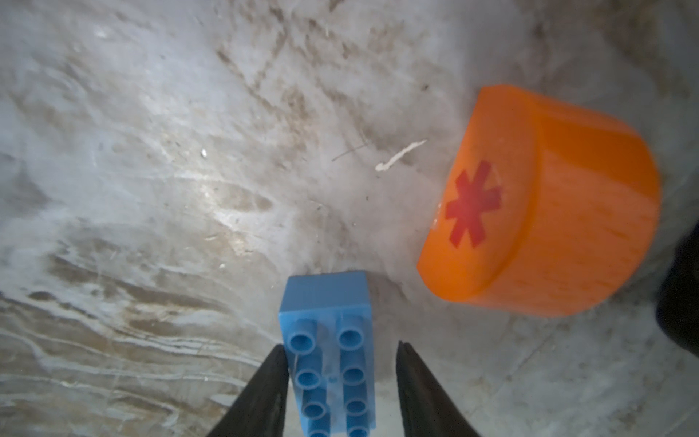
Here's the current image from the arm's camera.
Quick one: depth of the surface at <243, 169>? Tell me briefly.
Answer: Relative to the camera, the surface at <243, 169> sits at a depth of 0.083 metres.
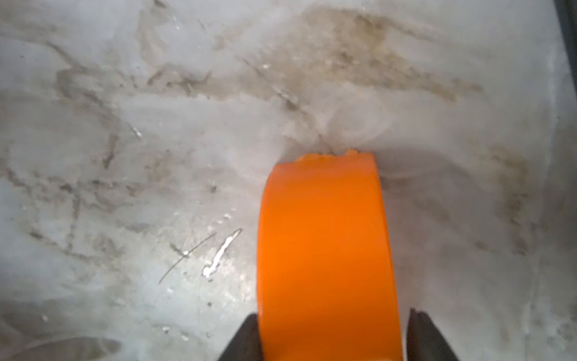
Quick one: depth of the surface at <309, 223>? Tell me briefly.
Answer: Relative to the camera, the surface at <309, 223> sits at a depth of 0.092 metres.
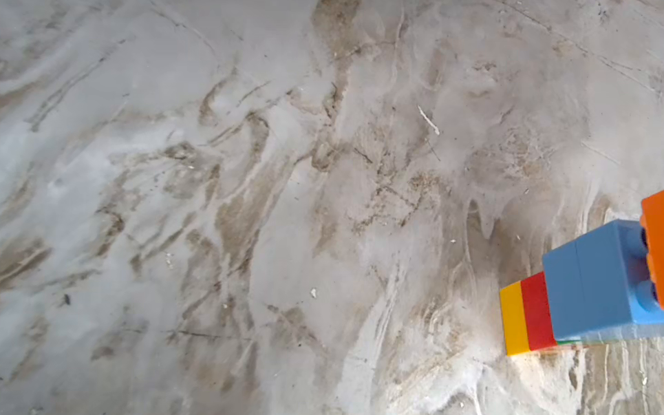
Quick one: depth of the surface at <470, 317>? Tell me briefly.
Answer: Relative to the camera, the surface at <470, 317> sits at a depth of 0.217 metres.
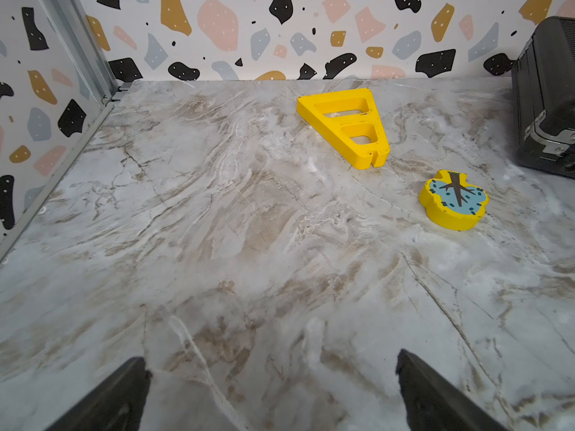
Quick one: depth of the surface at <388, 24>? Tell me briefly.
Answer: Relative to the camera, the surface at <388, 24> sits at a depth of 0.388 metres.
